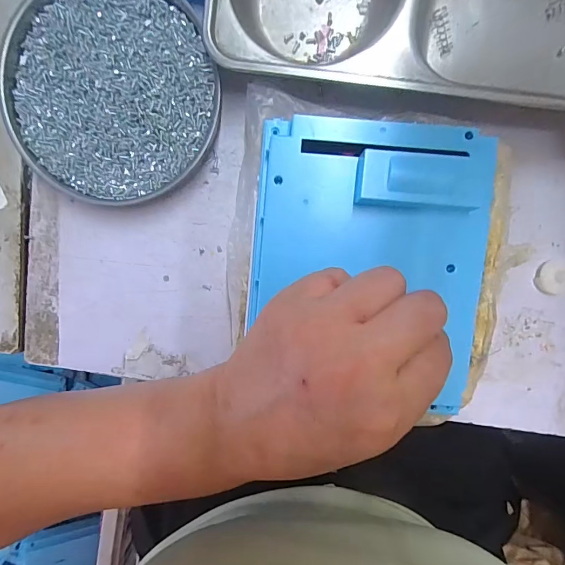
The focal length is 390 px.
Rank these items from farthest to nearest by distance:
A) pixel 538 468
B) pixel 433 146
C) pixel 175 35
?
1. pixel 538 468
2. pixel 175 35
3. pixel 433 146

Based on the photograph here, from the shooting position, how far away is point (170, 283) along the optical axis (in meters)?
0.277

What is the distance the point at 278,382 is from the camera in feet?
0.520

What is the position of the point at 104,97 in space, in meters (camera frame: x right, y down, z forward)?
(-0.116, -0.119, 0.257)

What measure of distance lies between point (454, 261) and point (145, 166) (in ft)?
0.659

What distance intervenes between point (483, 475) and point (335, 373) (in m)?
0.313

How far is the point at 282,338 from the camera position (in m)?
0.163

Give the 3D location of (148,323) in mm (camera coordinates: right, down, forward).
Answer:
(-98, 31, 279)

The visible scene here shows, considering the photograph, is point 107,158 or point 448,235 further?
point 107,158

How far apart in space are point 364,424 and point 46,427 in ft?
0.512

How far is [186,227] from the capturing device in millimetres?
274

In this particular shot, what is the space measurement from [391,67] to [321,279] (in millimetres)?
134

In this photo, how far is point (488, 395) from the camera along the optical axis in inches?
10.82

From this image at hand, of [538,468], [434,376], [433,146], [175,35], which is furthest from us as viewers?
[538,468]

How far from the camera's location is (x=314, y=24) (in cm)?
25.7

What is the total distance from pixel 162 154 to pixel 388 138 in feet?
0.470

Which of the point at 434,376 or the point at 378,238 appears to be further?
the point at 378,238

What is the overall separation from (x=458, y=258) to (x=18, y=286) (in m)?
0.294

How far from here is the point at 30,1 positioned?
9.56 inches

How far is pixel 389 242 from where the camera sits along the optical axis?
21.0cm

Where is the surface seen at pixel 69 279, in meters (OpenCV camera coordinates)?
(-0.155, -0.002, 0.281)

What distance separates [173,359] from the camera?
28.1 cm

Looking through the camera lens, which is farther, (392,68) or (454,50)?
(454,50)
